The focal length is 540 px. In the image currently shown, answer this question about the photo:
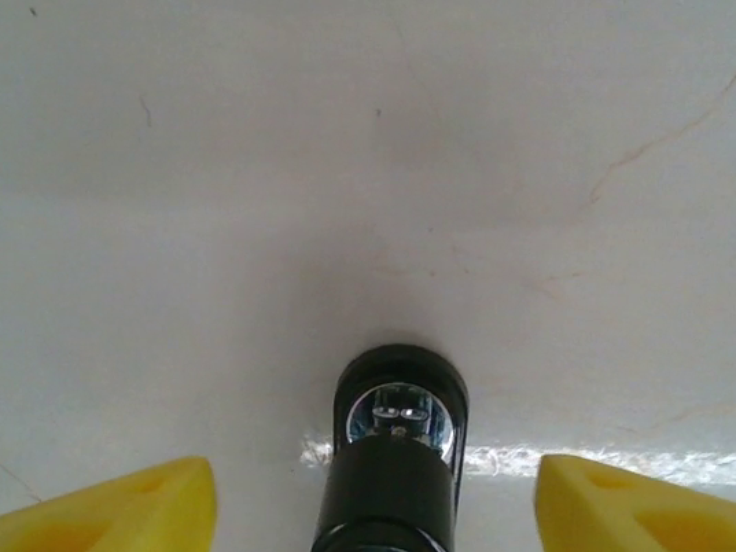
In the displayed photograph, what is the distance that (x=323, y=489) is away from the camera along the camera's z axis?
162mm

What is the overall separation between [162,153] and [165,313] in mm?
44

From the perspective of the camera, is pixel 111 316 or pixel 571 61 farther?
pixel 111 316

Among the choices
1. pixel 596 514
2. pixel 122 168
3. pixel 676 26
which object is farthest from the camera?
pixel 122 168

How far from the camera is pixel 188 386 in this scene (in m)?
0.157

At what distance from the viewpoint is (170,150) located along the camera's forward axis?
5.48 inches

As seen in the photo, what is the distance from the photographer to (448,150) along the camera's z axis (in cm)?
13.2

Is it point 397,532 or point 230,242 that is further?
point 230,242

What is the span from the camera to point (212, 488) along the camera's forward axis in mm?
94

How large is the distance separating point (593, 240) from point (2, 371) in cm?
17.4

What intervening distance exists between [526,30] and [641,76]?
0.093 feet

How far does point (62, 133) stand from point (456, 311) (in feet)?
0.373

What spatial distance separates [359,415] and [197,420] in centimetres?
5.7

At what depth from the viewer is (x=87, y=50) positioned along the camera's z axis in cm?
13.5

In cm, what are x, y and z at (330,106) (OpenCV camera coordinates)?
(-0.9, -4.1, 13.2)

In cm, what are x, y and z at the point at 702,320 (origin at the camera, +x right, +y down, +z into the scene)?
(8.5, 1.1, 13.7)

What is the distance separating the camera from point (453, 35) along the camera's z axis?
125 millimetres

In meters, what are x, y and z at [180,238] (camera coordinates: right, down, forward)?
(-0.050, -0.010, 0.145)

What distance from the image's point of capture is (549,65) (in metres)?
0.125

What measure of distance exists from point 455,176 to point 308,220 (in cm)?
3.9

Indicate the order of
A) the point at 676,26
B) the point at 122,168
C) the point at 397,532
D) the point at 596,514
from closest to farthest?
the point at 596,514, the point at 397,532, the point at 676,26, the point at 122,168

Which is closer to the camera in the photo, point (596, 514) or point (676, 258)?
point (596, 514)

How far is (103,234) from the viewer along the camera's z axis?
0.147 m
